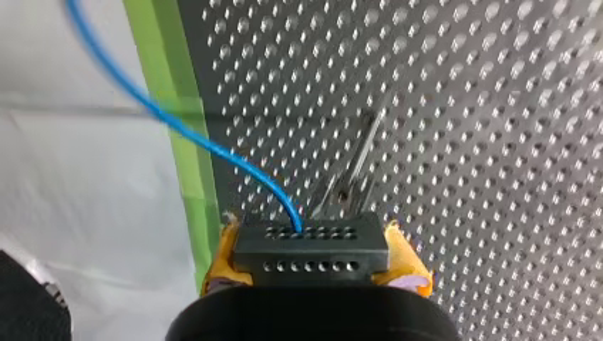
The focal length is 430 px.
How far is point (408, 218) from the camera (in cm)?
38.0
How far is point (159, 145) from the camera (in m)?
0.420
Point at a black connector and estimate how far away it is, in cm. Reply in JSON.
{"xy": [310, 255], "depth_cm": 11.0}
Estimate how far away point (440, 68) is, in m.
0.310
